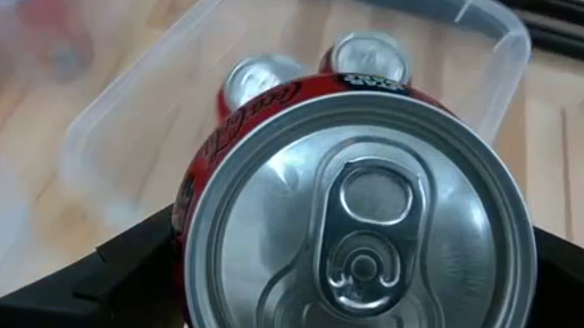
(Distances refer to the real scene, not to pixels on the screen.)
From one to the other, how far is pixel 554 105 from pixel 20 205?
516 mm

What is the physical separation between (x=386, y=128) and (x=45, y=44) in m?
0.355

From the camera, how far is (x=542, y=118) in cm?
43.9

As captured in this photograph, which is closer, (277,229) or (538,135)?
(277,229)

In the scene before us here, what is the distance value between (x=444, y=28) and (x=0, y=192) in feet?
1.514

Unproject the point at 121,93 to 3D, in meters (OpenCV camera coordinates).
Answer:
(-0.091, -0.038, 0.227)

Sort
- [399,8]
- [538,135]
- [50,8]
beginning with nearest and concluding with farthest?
[50,8], [538,135], [399,8]

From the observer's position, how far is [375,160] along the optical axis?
7.0cm

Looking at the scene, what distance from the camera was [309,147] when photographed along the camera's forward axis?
0.234 feet

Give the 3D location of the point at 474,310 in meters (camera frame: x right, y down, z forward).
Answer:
(0.029, 0.023, 0.069)

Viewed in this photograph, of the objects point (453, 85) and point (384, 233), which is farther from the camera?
point (453, 85)

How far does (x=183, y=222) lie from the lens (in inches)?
2.95

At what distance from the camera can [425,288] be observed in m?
0.069

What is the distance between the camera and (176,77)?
1.340 feet

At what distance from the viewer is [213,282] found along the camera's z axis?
0.227ft

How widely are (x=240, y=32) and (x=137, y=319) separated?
403 mm

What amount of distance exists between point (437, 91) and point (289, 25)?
16.9 centimetres

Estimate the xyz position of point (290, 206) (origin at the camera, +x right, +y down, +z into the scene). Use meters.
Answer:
(0.000, 0.007, 0.070)

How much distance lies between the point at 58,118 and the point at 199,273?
14.47 inches

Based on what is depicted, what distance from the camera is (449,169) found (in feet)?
0.231

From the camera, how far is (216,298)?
6.9cm

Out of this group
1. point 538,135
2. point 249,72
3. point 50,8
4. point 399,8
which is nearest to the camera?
point 249,72
